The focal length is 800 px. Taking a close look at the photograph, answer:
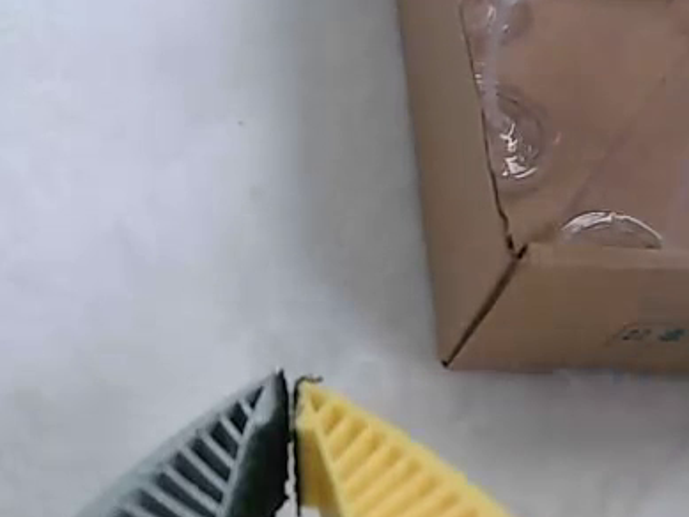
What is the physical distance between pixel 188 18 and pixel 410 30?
0.223 feet

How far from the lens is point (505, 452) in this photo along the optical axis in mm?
186

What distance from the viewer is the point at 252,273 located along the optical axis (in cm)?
19.9

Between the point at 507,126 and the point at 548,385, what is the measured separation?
0.084 metres

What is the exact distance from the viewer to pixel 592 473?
0.186 meters

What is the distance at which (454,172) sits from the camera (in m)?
0.183

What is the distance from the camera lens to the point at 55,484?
0.542 ft

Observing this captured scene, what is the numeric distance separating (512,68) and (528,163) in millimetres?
39

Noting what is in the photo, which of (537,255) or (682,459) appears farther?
(682,459)

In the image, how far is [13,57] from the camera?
228mm

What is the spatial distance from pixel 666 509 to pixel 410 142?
0.382 ft

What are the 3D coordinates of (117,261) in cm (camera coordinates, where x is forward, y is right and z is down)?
(19.6, -5.5, 0.1)

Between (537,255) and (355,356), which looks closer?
(537,255)

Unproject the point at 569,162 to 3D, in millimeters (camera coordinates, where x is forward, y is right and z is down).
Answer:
(233, 65, -28)

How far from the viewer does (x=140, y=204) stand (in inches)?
8.11

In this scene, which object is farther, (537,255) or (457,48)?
(457,48)

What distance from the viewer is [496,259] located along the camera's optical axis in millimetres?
153

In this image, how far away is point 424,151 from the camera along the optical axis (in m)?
0.218

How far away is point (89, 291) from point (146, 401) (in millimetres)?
32

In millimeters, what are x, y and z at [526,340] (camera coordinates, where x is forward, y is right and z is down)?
(178, 41, 18)

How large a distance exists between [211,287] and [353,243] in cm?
3.9
